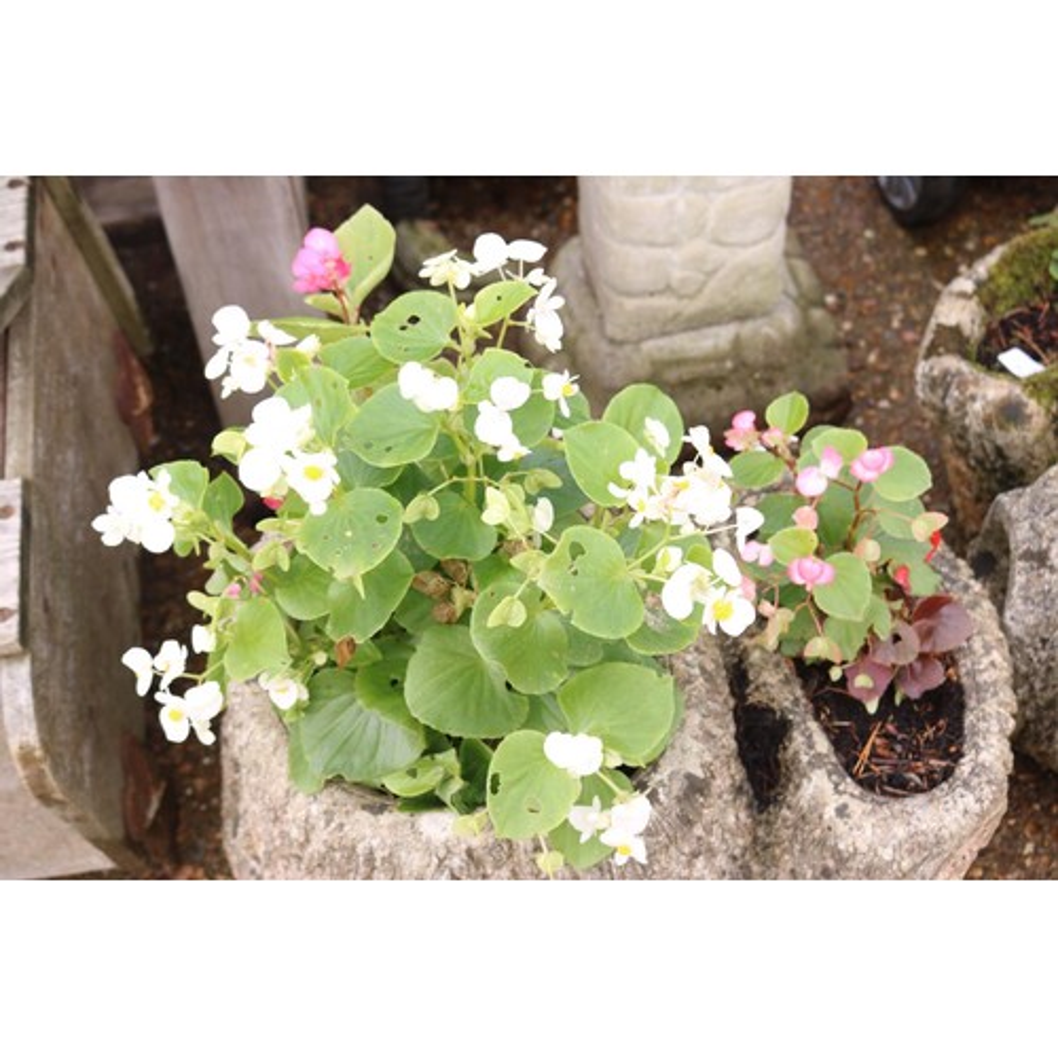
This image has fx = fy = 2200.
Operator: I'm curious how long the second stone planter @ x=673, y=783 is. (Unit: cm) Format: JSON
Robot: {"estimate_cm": 43}
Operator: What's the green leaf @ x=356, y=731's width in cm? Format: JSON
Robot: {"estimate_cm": 7}
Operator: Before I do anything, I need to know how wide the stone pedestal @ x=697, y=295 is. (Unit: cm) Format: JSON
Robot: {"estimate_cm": 22}
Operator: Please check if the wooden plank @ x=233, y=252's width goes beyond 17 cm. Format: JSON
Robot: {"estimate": false}
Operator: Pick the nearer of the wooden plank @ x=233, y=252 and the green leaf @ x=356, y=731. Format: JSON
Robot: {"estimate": "green leaf"}
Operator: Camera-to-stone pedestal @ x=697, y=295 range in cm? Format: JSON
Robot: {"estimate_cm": 159}
